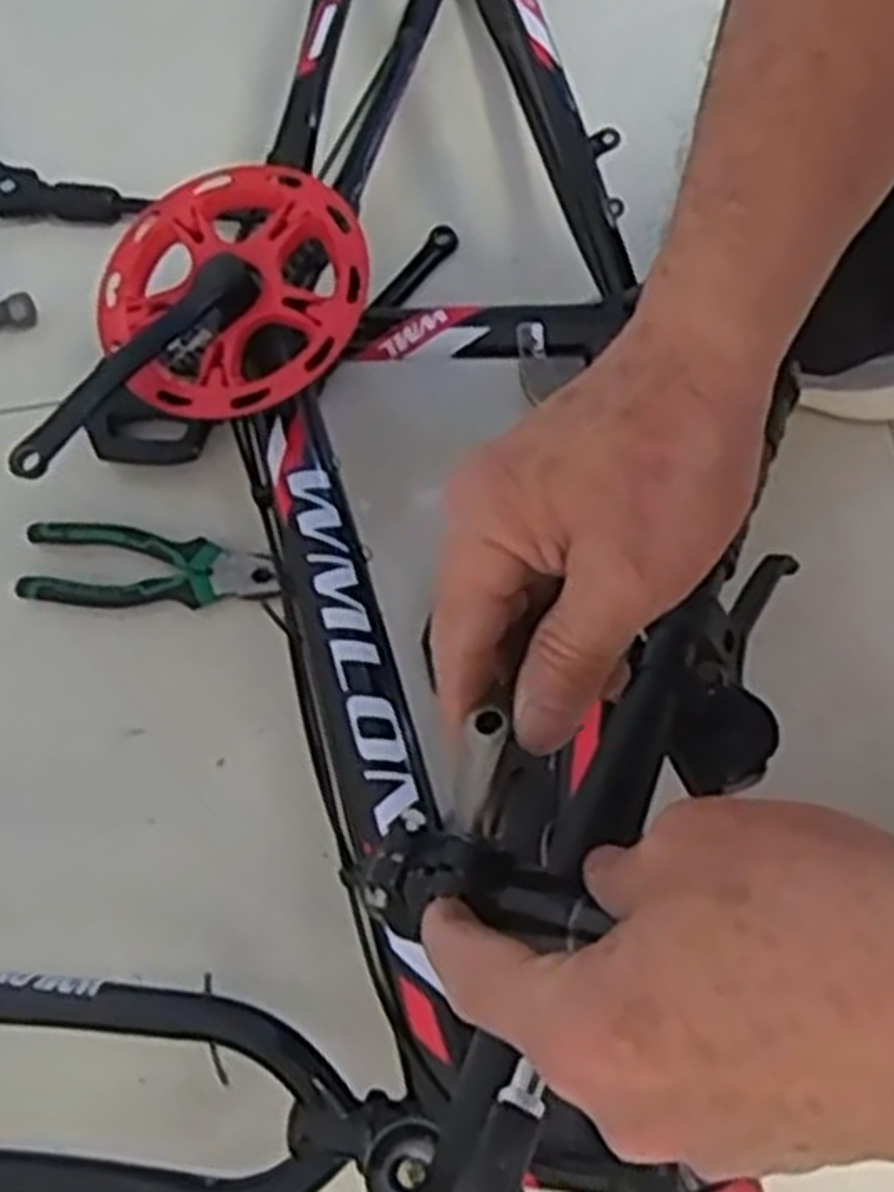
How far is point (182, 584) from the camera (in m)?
0.74
